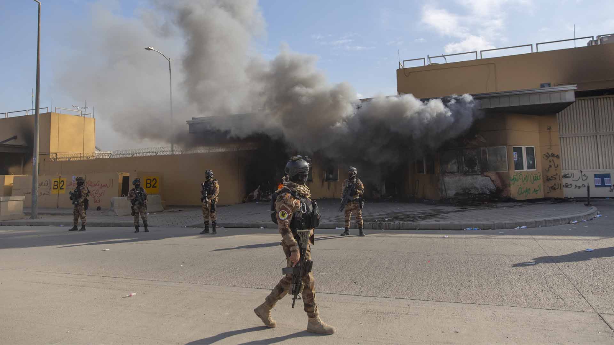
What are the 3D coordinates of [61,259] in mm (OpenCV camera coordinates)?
(-4145, 1475, 6363)

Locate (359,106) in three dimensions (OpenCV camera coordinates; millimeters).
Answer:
(2017, -2560, 14555)

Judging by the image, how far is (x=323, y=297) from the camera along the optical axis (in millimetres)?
4031

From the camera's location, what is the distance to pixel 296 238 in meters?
3.27

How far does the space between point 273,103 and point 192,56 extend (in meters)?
3.54

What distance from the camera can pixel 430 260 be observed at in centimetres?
551

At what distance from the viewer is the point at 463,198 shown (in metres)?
14.5

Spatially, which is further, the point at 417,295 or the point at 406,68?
the point at 406,68

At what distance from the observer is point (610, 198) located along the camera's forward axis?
15.0m

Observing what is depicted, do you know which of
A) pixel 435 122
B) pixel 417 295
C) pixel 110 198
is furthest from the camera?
pixel 110 198

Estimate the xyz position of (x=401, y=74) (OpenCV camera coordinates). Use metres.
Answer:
(4.65, -4.80, 18.48)

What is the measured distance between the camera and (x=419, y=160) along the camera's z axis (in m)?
15.5

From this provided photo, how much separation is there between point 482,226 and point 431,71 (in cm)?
1142

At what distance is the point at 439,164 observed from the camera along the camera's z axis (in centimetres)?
1492

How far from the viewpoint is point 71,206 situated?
58.3ft

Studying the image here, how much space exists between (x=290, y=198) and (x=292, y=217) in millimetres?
163

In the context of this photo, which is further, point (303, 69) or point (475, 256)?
point (303, 69)

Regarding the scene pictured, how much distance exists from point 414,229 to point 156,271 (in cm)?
591

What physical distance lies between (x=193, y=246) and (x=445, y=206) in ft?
29.8

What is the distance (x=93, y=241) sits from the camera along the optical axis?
27.6 ft

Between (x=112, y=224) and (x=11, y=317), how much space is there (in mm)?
9077

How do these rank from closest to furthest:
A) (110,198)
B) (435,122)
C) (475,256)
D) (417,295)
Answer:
(417,295), (475,256), (435,122), (110,198)
